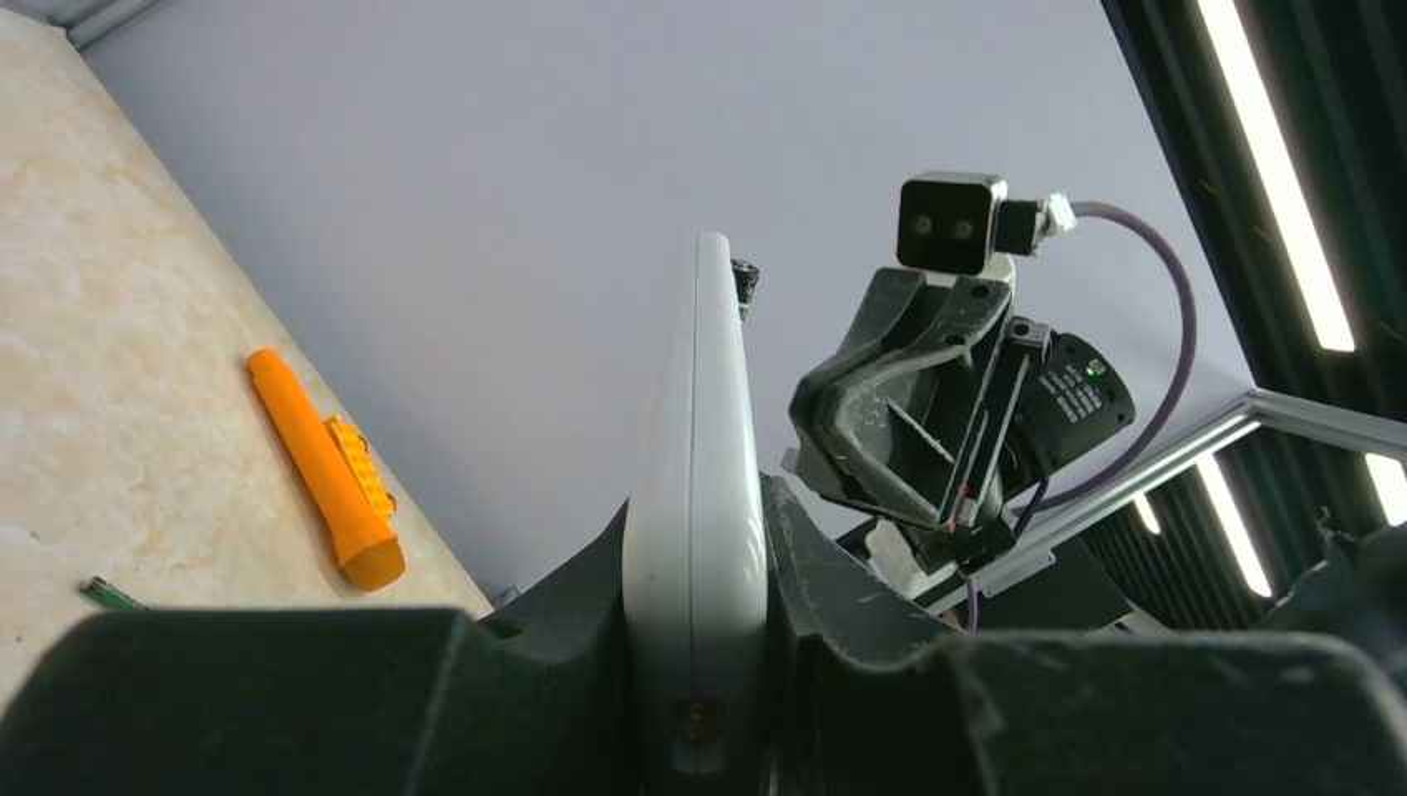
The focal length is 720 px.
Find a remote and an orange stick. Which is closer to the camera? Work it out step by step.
Remote: at (696, 480), depth ≈ 9.2 cm
Orange stick: at (326, 465), depth ≈ 60.8 cm
Comparison: 9.2 < 60.8
Answer: remote
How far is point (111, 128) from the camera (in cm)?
64.1
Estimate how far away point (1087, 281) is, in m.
0.859
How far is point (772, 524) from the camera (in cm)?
12.1
